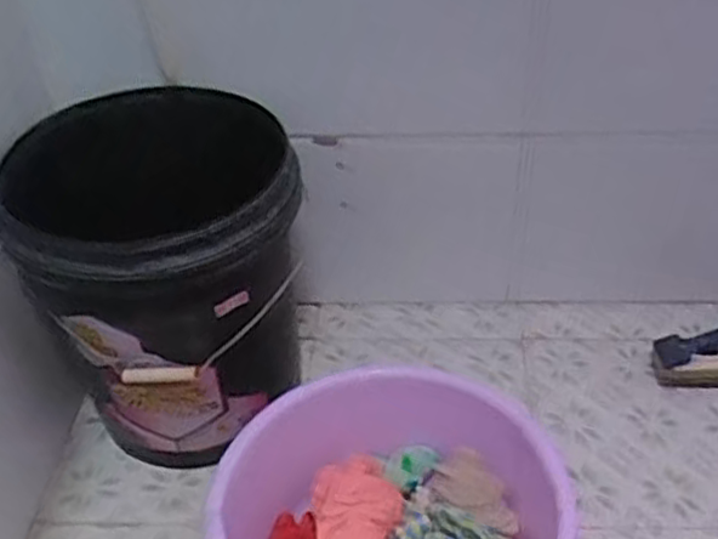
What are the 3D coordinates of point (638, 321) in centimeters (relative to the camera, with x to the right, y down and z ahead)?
(42.5, 7.8, 118.3)

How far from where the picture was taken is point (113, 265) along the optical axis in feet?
2.58

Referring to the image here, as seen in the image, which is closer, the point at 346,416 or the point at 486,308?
the point at 346,416

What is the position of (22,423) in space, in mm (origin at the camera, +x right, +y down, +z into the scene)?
(-420, 192, 1010)

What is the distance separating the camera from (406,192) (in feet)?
3.70

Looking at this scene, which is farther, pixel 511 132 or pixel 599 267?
pixel 599 267

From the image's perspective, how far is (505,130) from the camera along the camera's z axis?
1.05 metres

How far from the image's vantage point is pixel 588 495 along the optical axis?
0.95m

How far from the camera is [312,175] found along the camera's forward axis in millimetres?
1128

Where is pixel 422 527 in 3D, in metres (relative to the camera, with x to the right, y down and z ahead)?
(0.067, 0.271, 0.830)

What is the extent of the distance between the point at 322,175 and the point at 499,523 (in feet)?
1.75

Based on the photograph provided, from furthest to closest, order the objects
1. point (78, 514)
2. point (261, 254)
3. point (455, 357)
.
point (455, 357), point (78, 514), point (261, 254)

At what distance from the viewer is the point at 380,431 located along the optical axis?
0.91 metres

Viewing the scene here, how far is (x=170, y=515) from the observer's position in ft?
3.20

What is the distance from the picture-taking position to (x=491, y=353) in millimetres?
1155

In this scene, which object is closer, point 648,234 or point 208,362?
point 208,362

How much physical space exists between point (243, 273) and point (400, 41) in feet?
1.22

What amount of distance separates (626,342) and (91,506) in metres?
0.76

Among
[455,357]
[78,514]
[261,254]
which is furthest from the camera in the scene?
[455,357]

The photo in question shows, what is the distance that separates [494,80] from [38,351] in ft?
2.17

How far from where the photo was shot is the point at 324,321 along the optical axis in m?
1.24

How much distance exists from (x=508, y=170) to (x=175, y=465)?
0.59 meters

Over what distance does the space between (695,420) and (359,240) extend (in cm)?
53.6
